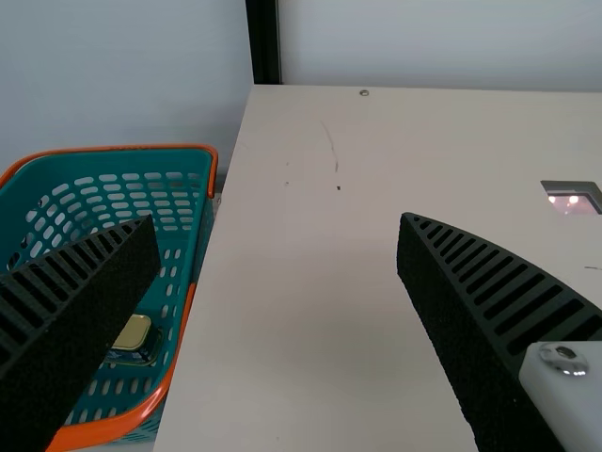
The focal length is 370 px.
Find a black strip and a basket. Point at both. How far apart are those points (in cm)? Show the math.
Black strip: at (258, 25), depth ≈ 49.4 cm
Basket: at (59, 195), depth ≈ 52.6 cm
Difference across the image ≈ 36.9 cm
Depth difference = 52.6 - 49.4 = 3.2 cm
Straight-line distance = √(difference across the image² + depth difference²) = √(36.9² + 3.2²) = 37.0 cm
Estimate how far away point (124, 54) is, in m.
0.56
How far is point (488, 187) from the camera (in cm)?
41.1
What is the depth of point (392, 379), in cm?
27.8
